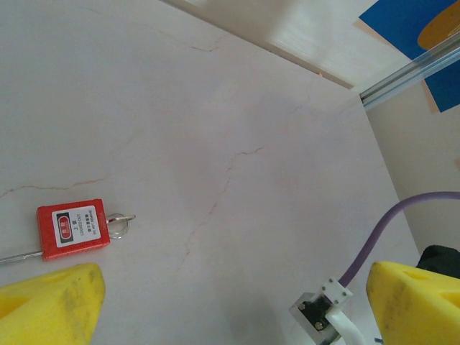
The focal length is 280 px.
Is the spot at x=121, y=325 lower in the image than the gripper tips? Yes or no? Yes.
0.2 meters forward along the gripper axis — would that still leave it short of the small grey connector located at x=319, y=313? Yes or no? No.
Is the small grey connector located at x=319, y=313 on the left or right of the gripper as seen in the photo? The small grey connector located at x=319, y=313 is positioned to the gripper's right.
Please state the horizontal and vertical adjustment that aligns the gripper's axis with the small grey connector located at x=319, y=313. The sideways and vertical offset from the gripper's axis to the small grey connector located at x=319, y=313 is 0.071 meters right and 0.133 meters down.
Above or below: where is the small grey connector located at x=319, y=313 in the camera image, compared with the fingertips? The small grey connector located at x=319, y=313 appears below the fingertips in the camera image.
